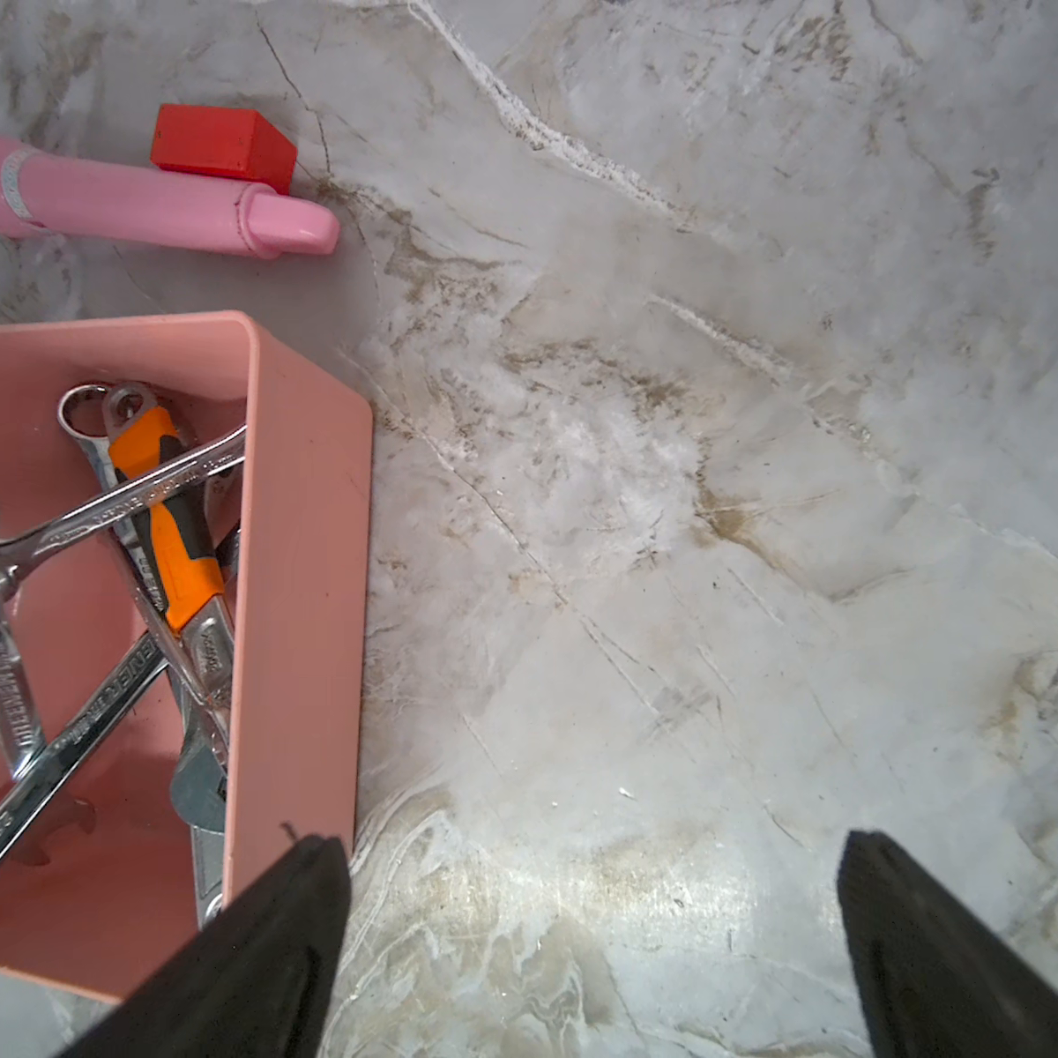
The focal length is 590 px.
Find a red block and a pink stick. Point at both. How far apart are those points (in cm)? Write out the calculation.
Red block: at (223, 143), depth ≈ 28.2 cm
Pink stick: at (130, 200), depth ≈ 28.8 cm
Offset in the image plane ≈ 5.4 cm
Depth offset = 28.8 - 28.2 = 0.6 cm
Total distance = sqrt(offset in the image plane^2 + depth offset^2) = sqrt(5.4^2 + 0.6^2) = 5.4 cm
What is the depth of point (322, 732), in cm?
25.4
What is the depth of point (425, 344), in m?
0.288
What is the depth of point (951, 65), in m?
0.240
